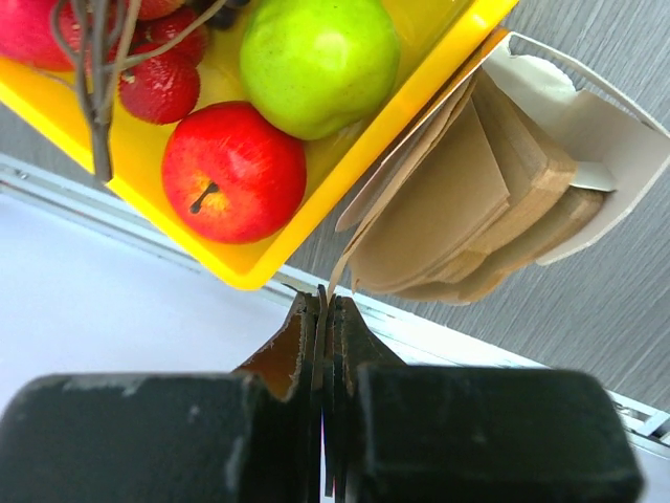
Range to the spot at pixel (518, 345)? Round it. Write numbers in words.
Twenty-nine centimetres.
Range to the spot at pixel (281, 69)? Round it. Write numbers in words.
Seventeen centimetres.
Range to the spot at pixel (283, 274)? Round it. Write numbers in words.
Thirty-three centimetres.
